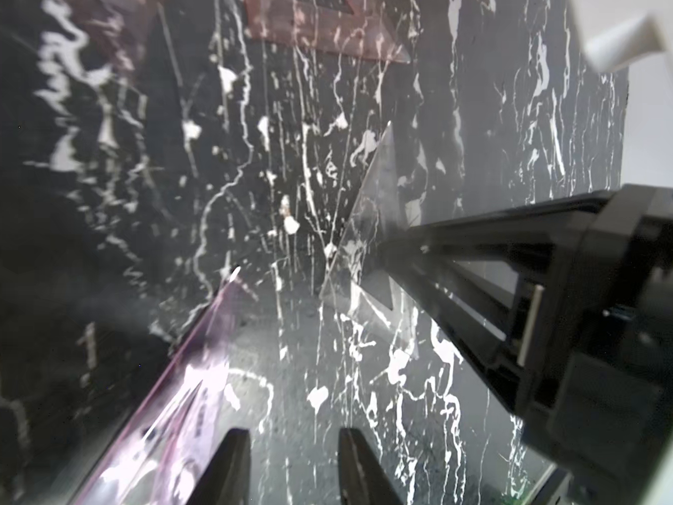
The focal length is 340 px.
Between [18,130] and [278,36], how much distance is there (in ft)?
0.288

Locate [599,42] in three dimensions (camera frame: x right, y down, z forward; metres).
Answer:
(0.078, -0.059, 0.112)

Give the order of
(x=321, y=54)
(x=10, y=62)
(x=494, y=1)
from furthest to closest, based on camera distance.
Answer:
(x=494, y=1), (x=321, y=54), (x=10, y=62)

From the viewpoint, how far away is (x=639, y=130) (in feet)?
1.580

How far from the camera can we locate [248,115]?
4.63 inches

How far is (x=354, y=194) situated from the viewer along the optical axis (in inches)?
6.14

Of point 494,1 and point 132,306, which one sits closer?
point 132,306

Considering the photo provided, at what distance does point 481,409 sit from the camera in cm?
26.1

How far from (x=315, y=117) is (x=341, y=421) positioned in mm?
129

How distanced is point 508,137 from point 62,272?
27.0cm

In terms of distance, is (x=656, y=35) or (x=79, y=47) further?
(x=656, y=35)

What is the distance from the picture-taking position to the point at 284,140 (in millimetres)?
128

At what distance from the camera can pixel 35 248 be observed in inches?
3.11

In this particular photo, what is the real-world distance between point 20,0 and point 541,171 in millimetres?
329

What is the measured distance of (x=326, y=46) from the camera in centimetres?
13.8

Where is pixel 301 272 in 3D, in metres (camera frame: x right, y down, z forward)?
(-0.015, 0.008, 0.139)

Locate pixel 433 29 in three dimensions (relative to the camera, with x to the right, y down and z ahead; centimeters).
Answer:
(5.0, -11.0, 18.6)

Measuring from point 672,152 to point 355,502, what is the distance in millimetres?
586

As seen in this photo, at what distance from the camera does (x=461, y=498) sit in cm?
25.2

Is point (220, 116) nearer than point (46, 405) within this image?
No

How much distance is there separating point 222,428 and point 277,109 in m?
0.112

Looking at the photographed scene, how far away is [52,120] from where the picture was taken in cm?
8.0

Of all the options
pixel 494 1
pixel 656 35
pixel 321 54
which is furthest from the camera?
pixel 494 1
